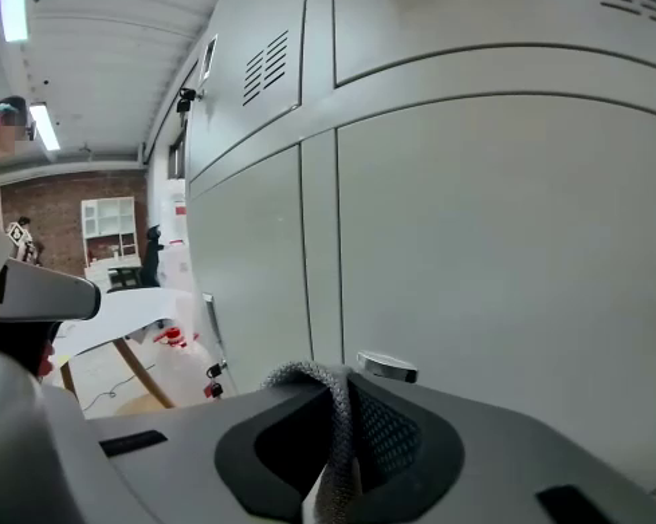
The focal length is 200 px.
Depth-wise, pixel column 191, row 379 or the small handle located at column 387, row 366: which comes first?
Answer:
The small handle located at column 387, row 366
Could you estimate how far pixel column 460, row 186 is from the camera in mm?
Answer:
78 millimetres
What's the distance from my viewpoint to pixel column 452, row 227 in mm?
Answer:
83 millimetres
What is the true 3D distance from pixel column 501, row 255 to the small handle located at column 387, row 366 in mm?
Answer:
91 millimetres
Give the depth of pixel column 341, row 174 relative to the camera. Give it in mm.
Answer:
117 millimetres
How far is pixel column 334, row 134 located from pixel column 191, row 379 in mm?
Answer:
974 millimetres
Give the depth of pixel column 501, row 255 relative to the camera. Give it in mm.
Answer:
71 millimetres
How far from the camera would you say pixel column 450, row 174 is in mm?
Answer:
80 millimetres
